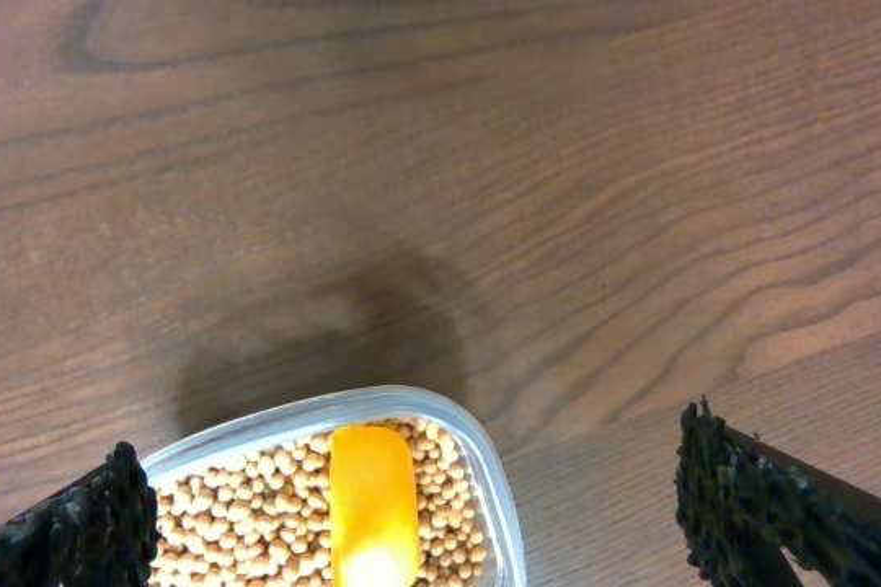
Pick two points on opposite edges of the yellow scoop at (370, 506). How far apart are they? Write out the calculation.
Actual size ≈ 3.0 cm
Edges: (330, 506), (415, 506)
Size in the image = 415 - 330 = 85 px
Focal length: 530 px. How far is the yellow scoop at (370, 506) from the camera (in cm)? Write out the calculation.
Distance = focal length × actual size / size in the image = 530 × 3.0 / 85 = 18.7 cm
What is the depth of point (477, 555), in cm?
22.2
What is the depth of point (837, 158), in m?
0.288
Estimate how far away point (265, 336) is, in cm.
26.5
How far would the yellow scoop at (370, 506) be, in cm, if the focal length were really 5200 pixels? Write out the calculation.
Distance = focal length × actual size / size in the image = 5200 × 3.0 / 85 = 183.5 cm
